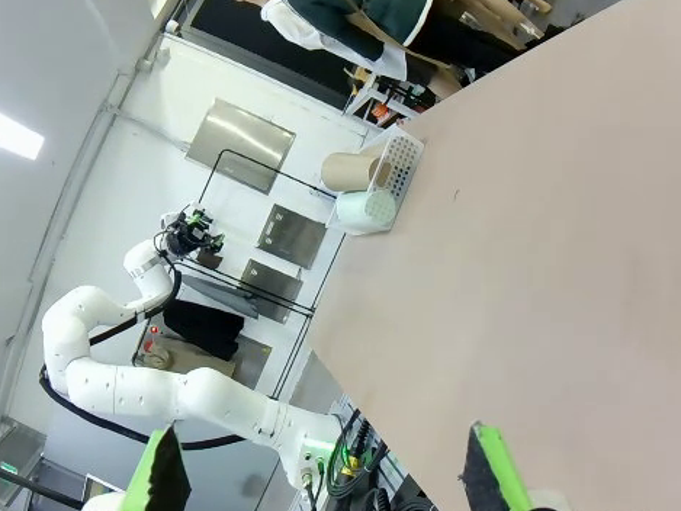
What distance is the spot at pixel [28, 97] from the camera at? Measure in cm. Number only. 256.9
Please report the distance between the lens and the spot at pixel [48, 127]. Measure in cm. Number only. 305.6
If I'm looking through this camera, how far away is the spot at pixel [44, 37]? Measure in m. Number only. 2.413
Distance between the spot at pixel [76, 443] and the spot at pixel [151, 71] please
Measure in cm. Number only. 326.8
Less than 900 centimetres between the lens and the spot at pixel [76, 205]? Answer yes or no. yes
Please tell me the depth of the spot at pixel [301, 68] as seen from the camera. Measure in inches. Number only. 181.0
